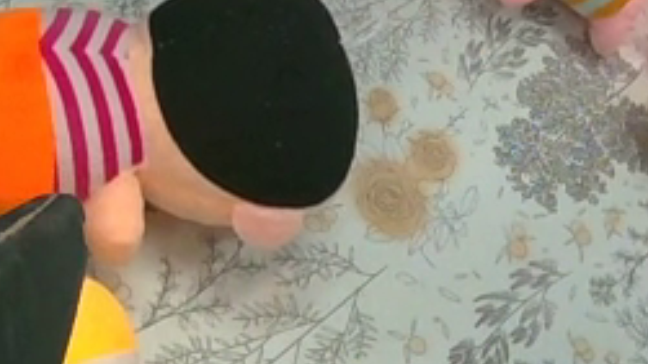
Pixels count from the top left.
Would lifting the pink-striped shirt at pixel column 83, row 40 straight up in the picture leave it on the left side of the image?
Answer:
yes
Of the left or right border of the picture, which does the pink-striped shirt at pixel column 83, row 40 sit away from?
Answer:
right
